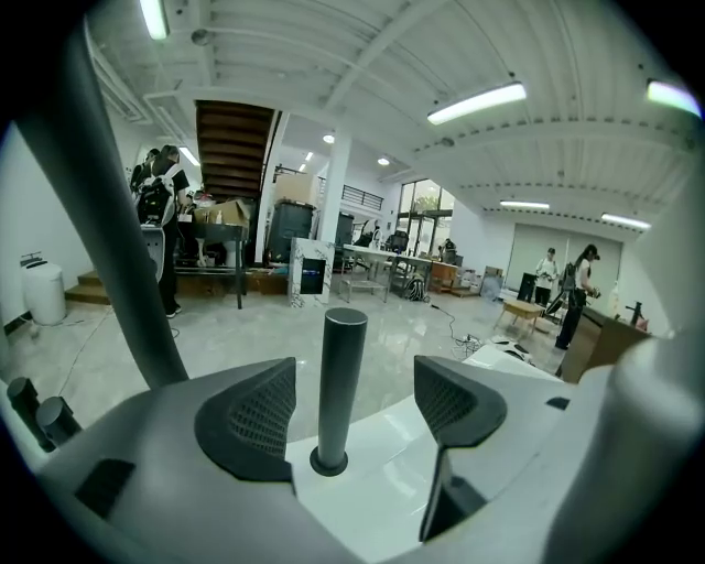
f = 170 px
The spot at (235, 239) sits 55 inches from the camera.
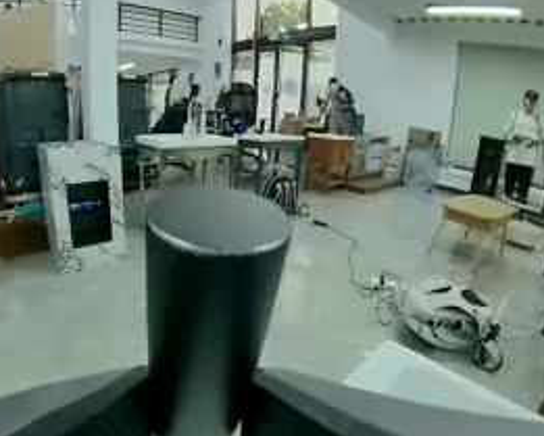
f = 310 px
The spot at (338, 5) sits 161 inches from the camera.
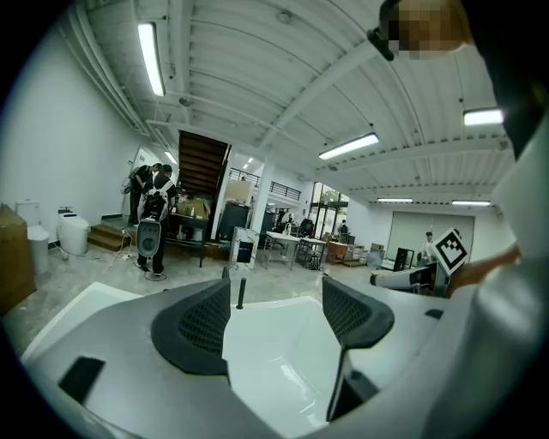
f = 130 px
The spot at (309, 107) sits 64 inches from the camera.
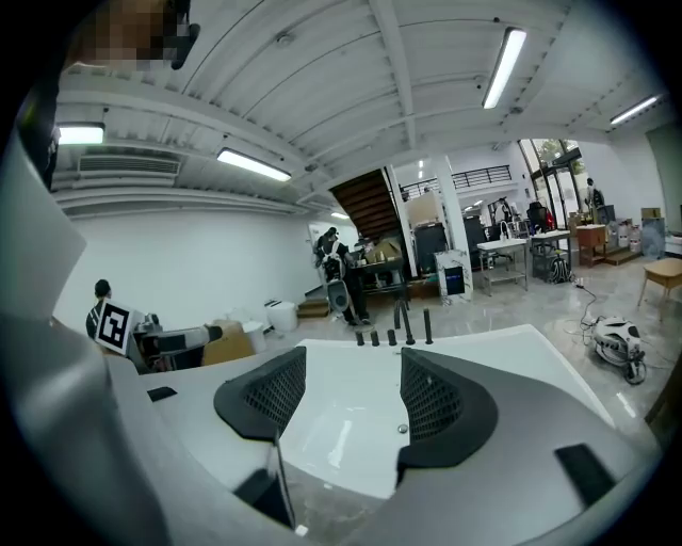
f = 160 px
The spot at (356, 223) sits 184 inches from the camera.
